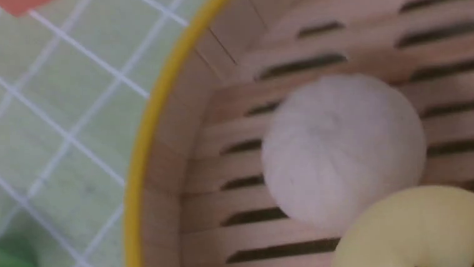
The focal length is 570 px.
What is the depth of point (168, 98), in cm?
20.0
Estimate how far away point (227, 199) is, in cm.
21.8
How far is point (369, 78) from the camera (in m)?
0.184
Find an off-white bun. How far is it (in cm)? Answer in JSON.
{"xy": [344, 142], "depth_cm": 16.7}
